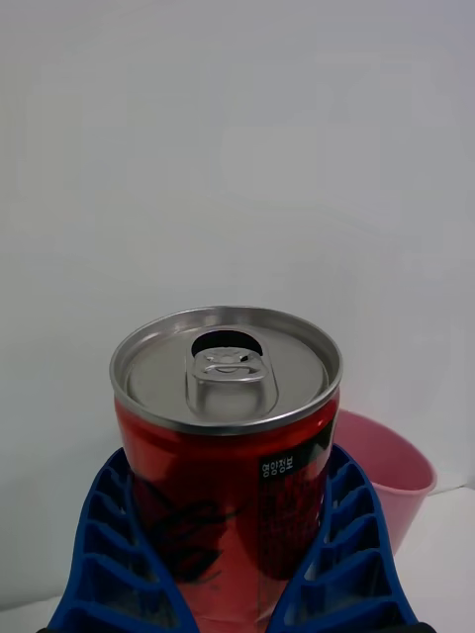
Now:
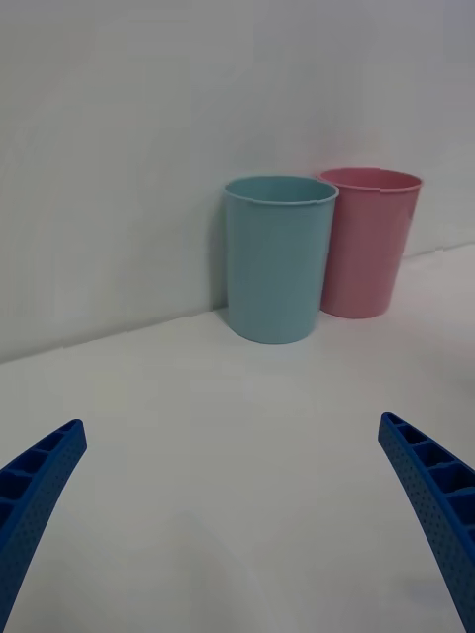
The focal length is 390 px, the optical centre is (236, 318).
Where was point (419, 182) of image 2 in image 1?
[425, 465]
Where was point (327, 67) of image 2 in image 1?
[331, 292]
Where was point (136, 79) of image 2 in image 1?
[61, 254]
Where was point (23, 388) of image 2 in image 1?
out of view
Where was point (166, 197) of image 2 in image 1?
[63, 419]
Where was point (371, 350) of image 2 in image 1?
out of view
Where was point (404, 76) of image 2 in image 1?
[410, 316]
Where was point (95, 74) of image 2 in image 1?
out of view
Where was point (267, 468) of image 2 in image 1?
out of view
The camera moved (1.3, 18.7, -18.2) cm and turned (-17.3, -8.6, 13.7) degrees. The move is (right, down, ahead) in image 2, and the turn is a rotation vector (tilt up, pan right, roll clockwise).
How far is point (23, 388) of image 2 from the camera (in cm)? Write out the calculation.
Same point in image 1: out of view, so can't triangulate
Depth ≈ 52.7 cm
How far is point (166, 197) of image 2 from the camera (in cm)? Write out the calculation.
Same point in image 1: (63, 419)
Lens distortion: small
Without the rotation = (63, 419) rotated by (17.3, 8.6, -13.7) degrees = (147, 326)
Shift in y = 326 - 197 = 129 px
Pixels from centre = 326 - 318 = 8 px
Depth = (focal length * move down - pixels from centre * move ahead) / shift = (390 * 18.7 - 8 * (-18.2)) / 129 = (7293 - (-145.6)) / 129 = 7438.6 / 129 = 57.7 cm
